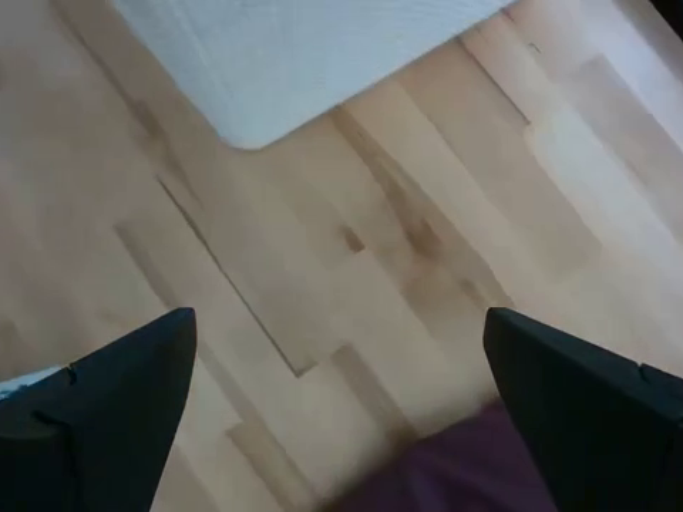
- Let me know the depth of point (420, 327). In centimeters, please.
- 30.9cm
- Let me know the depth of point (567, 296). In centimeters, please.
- 31.9cm
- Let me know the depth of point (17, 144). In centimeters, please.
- 30.0cm
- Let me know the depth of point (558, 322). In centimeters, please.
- 31.7cm
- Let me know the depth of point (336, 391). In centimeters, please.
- 30.1cm
